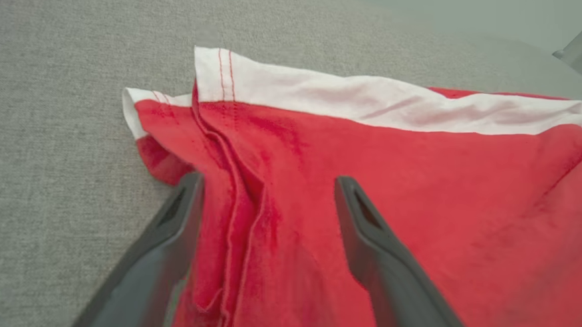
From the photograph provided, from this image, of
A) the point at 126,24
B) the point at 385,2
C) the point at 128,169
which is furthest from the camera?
the point at 385,2

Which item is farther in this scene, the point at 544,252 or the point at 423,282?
the point at 544,252

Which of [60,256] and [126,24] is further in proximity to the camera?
[126,24]

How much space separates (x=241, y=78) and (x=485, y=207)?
0.148 m

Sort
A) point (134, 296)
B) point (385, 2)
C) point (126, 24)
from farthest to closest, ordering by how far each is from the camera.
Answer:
point (385, 2) → point (126, 24) → point (134, 296)

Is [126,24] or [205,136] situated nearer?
[205,136]

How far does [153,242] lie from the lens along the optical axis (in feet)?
0.236

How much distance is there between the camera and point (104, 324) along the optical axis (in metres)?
0.056

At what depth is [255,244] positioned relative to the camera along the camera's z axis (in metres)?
0.122

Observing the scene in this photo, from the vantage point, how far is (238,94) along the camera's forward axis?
15.0 centimetres

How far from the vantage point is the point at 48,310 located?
0.096 m

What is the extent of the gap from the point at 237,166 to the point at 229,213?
0.022 m

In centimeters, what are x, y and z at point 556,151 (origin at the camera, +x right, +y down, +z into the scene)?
(17.7, -0.8, 22.8)

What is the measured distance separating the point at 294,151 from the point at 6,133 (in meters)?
0.124

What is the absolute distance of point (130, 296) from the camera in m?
0.061

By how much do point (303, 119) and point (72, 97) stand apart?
111 mm

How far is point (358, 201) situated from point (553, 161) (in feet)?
0.657

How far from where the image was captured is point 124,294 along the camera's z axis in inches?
2.40

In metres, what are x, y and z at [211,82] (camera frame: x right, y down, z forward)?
(-0.036, -0.037, 0.145)

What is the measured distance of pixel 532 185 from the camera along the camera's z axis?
0.207m

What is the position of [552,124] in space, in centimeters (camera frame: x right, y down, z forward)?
(18.3, -2.7, 24.0)

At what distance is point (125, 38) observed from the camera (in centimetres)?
17.9

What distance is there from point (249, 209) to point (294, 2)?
9.20 inches
